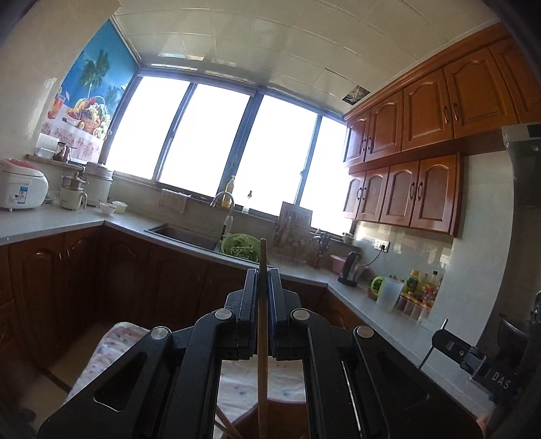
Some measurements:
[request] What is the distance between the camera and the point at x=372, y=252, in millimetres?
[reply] Approximately 1594 mm.
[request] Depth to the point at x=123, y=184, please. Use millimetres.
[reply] Approximately 1519 mm.
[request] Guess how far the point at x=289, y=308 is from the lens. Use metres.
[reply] Approximately 0.087 m.
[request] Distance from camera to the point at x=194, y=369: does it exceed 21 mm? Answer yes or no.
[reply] Yes.
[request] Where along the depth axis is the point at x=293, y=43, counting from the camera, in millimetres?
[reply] Approximately 1035 mm.
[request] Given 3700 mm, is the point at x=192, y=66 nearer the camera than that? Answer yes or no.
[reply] Yes.
